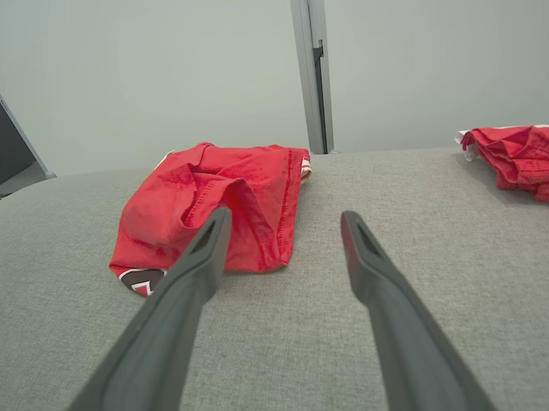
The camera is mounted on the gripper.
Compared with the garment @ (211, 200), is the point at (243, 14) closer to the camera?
No.

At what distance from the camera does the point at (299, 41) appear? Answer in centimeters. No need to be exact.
59 centimeters.

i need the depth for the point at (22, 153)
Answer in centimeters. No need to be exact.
190 centimeters.

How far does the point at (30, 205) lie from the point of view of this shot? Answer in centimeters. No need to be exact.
46 centimeters.

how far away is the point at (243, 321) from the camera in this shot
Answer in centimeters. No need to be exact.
20 centimeters.

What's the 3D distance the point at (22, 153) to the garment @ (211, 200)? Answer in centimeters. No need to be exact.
242 centimeters.

